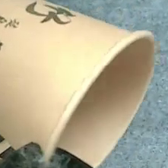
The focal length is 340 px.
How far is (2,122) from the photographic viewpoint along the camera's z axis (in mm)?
132

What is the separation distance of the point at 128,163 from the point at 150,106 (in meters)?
0.039

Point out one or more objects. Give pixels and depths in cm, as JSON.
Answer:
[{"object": "paper cup", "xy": [18, 59], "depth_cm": 12.3}]

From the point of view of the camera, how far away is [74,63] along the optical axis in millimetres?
114

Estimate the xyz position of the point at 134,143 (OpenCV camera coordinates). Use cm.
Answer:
(3.1, 3.7, 21.2)

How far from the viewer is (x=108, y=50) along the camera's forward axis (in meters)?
0.115

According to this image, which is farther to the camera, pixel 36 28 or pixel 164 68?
pixel 164 68

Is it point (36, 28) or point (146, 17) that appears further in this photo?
point (146, 17)

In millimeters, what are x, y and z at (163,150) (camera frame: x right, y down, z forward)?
(49, 41, 214)

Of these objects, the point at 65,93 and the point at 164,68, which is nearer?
the point at 65,93

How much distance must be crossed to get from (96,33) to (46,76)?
0.024 m

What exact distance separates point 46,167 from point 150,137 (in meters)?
0.111

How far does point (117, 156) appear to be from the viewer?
0.214 metres

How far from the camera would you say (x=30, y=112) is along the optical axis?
4.63 inches

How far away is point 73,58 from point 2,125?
0.136 feet

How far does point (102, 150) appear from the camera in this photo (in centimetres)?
17.4

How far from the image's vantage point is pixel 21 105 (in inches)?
4.74

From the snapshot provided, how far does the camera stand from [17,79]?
121 millimetres
